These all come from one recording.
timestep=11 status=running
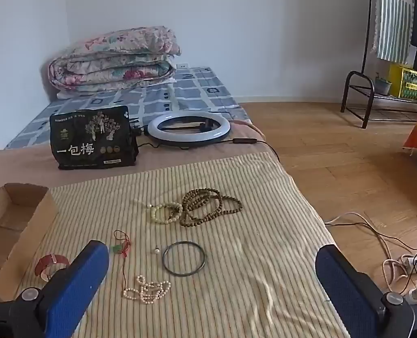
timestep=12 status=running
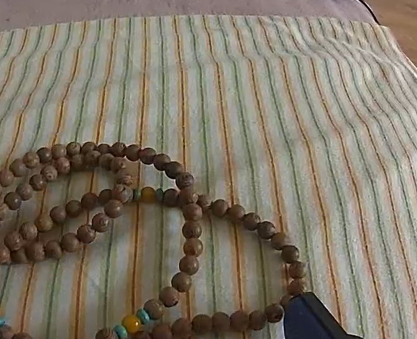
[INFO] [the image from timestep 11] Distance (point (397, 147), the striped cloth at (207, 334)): 173 centimetres
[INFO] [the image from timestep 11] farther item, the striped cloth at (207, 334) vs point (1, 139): Point (1, 139)
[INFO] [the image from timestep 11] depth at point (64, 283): 7 centimetres
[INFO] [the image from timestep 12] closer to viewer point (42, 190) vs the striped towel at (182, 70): Point (42, 190)
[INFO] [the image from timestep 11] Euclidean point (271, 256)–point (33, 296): 38 centimetres
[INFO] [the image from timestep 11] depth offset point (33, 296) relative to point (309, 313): -23 centimetres
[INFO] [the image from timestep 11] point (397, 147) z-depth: 136 centimetres
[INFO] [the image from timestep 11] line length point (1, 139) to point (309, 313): 115 centimetres
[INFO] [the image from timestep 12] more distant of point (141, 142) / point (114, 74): Point (114, 74)
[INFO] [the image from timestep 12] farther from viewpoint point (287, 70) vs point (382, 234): Point (287, 70)
